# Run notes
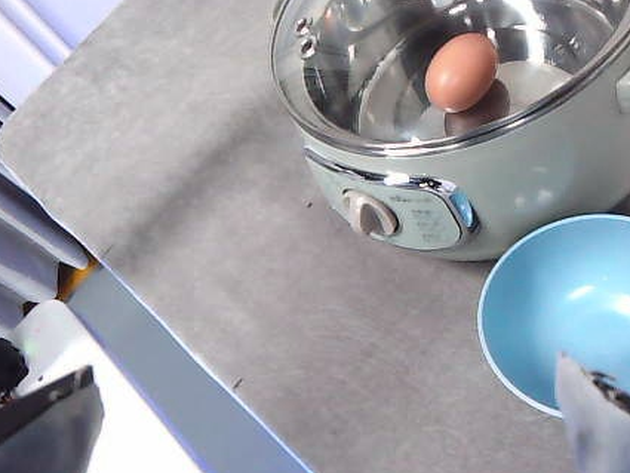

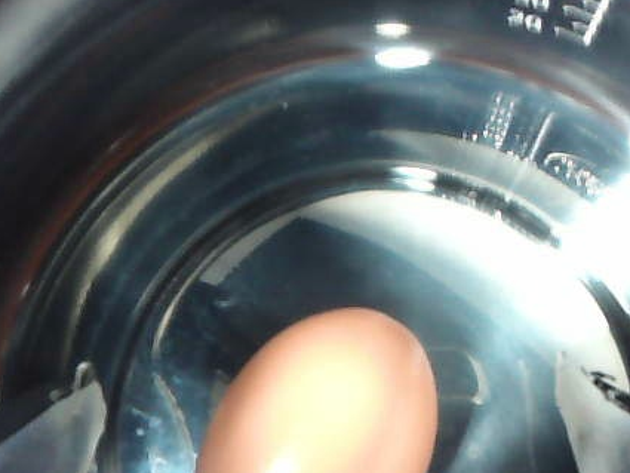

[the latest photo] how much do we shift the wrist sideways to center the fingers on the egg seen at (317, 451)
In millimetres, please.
left by 3 millimeters
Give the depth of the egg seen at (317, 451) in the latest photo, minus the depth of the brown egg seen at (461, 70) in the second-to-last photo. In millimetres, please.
-322 millimeters
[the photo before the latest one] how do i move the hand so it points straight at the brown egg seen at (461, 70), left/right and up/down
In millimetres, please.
right by 83 millimeters / up by 26 millimeters
